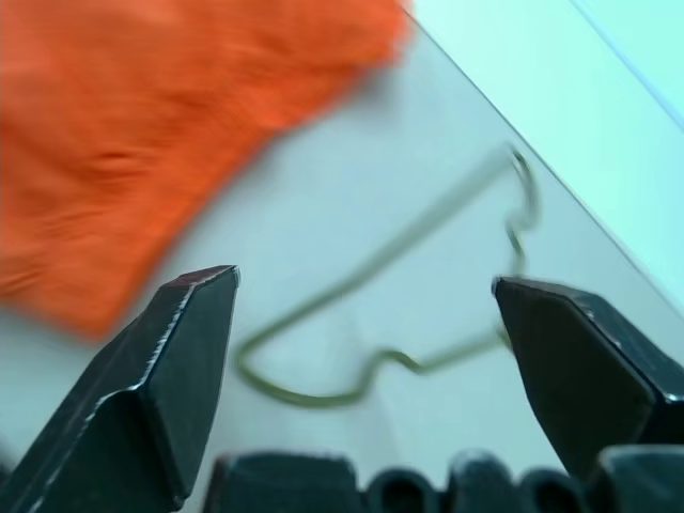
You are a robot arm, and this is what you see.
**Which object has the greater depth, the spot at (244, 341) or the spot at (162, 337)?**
the spot at (244, 341)

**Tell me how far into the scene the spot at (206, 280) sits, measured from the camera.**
8.3 cm

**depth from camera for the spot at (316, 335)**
16.6 cm

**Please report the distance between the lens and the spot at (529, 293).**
8.6 cm

